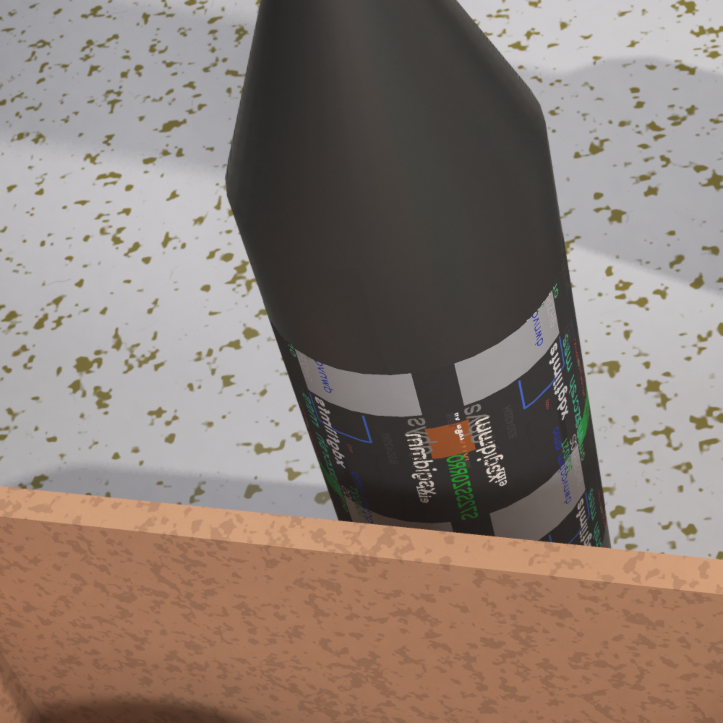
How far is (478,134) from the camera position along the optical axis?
1.205 feet

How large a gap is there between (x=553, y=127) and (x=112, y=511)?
0.314 m

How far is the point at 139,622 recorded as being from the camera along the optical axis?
455 millimetres

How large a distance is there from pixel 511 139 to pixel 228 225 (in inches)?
12.27

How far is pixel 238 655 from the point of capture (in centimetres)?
45.5

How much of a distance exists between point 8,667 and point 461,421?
17.0 centimetres

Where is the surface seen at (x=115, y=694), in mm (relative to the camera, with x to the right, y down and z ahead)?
(-71, 96, 492)

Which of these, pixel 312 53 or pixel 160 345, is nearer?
pixel 312 53

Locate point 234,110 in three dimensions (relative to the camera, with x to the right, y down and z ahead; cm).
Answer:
(-5.4, -10.7, 72.3)

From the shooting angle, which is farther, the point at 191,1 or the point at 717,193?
the point at 191,1

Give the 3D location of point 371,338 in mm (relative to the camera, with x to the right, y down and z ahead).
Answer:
(2, -5, 389)

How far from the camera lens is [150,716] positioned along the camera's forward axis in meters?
0.497

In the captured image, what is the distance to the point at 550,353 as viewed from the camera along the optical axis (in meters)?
0.415

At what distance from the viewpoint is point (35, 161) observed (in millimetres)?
727

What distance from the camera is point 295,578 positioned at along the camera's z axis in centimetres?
41.7

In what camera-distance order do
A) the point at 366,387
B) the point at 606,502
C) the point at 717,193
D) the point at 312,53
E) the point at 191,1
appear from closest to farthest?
1. the point at 312,53
2. the point at 366,387
3. the point at 606,502
4. the point at 717,193
5. the point at 191,1

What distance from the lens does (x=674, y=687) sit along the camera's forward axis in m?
0.409

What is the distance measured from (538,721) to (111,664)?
0.123 meters

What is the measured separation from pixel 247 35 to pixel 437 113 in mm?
414

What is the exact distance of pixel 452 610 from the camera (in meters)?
0.409

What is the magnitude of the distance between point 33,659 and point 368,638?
0.373 feet

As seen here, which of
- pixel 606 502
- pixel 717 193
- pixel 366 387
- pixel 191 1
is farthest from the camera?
pixel 191 1
